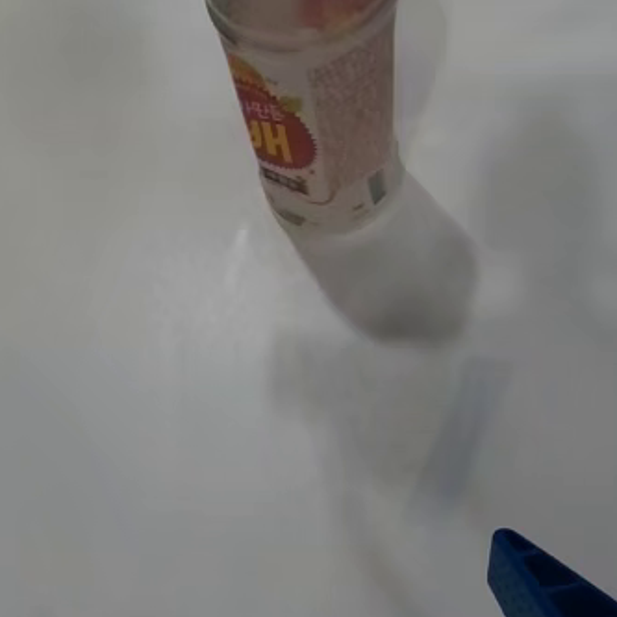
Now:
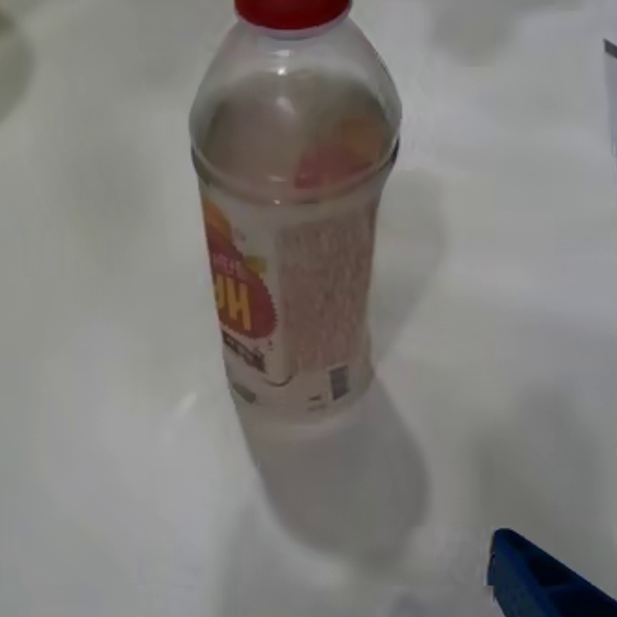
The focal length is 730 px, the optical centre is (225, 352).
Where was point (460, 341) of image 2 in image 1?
[477, 117]
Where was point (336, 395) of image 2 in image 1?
[376, 199]
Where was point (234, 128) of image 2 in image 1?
out of view
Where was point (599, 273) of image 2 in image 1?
[600, 13]
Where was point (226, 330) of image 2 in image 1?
[266, 166]
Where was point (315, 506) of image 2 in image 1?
[378, 302]
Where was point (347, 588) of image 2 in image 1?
[420, 363]
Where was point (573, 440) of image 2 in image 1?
[597, 186]
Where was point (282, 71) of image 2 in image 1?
out of view
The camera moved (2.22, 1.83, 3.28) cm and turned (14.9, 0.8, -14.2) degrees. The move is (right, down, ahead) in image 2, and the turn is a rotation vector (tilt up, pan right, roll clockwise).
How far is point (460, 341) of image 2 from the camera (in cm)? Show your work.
Same point in image 1: (477, 117)
Lens distortion: small
With the camera's turn undone = (477, 117) rotated by (-14.9, -0.8, 14.2) degrees = (482, 377)
Parallax in y = 377 - 341 = 36 px
Pixels from centre = 377 - 352 = 25 px
Depth = (focal length * move down - pixels from centre * move ahead) / parallax = (730 * 1.83 - 25 * 3.28) / 36 = (1335.9 - 82) / 36 = 1253.9 / 36 = 34.8 cm
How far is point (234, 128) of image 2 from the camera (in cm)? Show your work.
Same point in image 1: out of view, so can't triangulate
Depth by eye ≈ 21.2 cm
